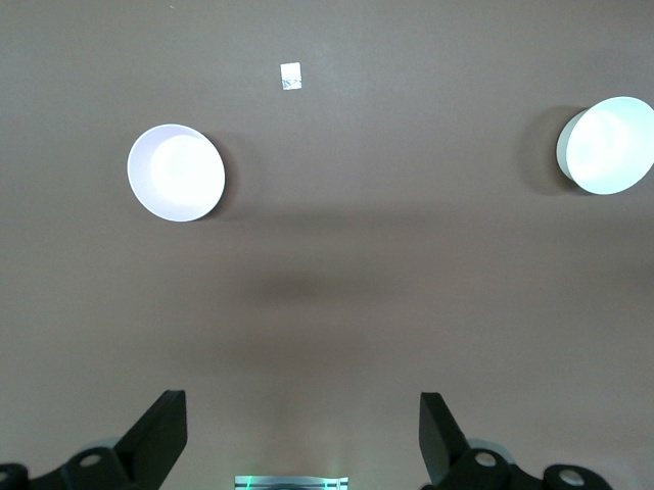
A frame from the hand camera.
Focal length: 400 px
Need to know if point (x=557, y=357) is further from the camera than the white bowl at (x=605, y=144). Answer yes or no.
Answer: Yes
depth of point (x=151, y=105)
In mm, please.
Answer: 498
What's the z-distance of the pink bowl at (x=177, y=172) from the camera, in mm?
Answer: 521
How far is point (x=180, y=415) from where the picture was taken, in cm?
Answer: 14.6
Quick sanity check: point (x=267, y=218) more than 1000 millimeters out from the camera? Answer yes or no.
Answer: No
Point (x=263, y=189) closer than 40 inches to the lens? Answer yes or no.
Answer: Yes
